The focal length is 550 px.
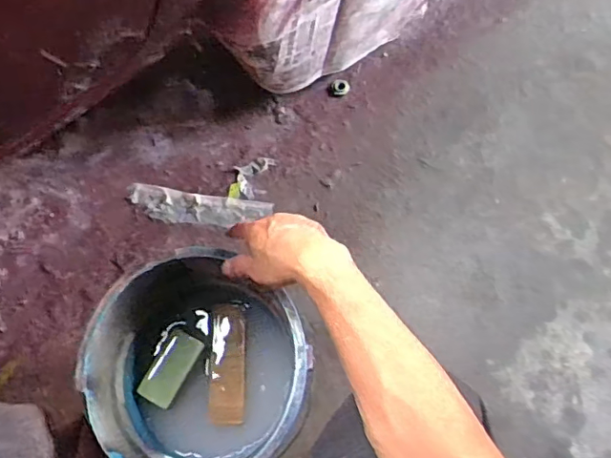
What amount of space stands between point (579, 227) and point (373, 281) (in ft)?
1.012

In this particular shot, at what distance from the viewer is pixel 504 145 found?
0.887m

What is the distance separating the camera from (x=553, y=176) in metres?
0.843

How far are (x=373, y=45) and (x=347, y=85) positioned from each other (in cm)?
8.4

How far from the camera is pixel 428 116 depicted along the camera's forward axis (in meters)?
0.911

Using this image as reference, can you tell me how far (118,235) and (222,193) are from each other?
0.626 feet

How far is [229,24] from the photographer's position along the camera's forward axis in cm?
74.0

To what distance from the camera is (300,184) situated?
93.3cm

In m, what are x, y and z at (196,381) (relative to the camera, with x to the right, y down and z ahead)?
(-0.146, 0.203, 0.727)

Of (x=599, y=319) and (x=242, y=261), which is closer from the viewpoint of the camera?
(x=242, y=261)

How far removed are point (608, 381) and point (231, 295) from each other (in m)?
0.515

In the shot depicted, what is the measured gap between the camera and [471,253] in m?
0.833

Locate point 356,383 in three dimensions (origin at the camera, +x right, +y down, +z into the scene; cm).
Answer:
(4.4, 13.4, 47.4)

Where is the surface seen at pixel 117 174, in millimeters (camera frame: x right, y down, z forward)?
(-335, -98, 972)

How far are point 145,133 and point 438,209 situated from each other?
0.537 m

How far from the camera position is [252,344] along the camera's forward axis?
730 mm

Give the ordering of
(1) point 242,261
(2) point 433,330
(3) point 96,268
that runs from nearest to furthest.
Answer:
(1) point 242,261 < (2) point 433,330 < (3) point 96,268

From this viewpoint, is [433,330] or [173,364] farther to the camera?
[433,330]

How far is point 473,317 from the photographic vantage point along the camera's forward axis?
78.8cm

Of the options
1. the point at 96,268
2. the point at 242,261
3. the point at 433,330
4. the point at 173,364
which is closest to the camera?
the point at 242,261

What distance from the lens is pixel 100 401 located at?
622 millimetres

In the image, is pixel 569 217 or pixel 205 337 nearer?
pixel 205 337

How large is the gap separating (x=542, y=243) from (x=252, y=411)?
0.489 metres
